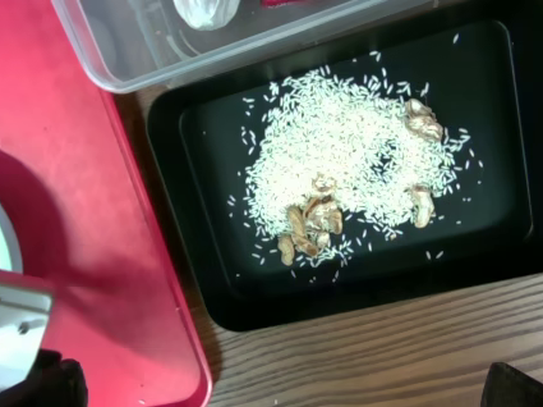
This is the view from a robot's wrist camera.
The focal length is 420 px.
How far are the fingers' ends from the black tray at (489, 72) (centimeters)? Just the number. 28
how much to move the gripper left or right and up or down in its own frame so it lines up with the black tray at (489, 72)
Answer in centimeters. right: 14 and up: 5
